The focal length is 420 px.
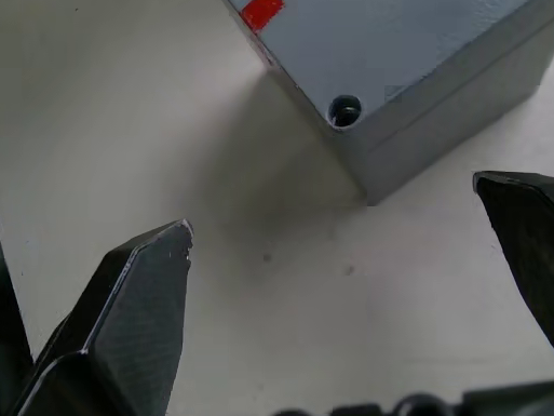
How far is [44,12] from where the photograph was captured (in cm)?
21.2

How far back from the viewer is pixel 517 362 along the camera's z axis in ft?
0.373

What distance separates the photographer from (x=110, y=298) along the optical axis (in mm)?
69

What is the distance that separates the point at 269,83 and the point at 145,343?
116mm

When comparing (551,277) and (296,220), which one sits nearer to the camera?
(551,277)

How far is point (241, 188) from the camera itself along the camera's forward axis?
6.05 inches

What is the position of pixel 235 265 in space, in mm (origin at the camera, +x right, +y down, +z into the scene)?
(-14, 19, 145)

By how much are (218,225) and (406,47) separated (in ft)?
0.291

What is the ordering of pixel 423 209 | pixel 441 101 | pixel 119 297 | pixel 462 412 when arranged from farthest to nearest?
pixel 423 209 → pixel 441 101 → pixel 119 297 → pixel 462 412

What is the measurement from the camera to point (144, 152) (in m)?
0.170

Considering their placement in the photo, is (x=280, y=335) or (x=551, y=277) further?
(x=280, y=335)

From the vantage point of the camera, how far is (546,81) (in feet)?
0.445

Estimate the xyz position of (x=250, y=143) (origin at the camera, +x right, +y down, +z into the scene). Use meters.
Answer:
(-0.010, -0.024, 0.158)

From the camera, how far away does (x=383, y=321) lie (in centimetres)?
12.7

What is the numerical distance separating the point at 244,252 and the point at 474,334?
75 mm

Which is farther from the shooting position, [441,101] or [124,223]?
[124,223]

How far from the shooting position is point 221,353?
13.6 cm

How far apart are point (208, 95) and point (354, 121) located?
9.4cm

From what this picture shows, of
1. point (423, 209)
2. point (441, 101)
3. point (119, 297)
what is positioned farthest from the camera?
point (423, 209)

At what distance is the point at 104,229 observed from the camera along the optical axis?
0.165 metres

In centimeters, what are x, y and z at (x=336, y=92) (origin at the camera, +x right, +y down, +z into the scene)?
(1.3, -2.6, 9.3)

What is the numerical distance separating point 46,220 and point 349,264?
0.403 feet
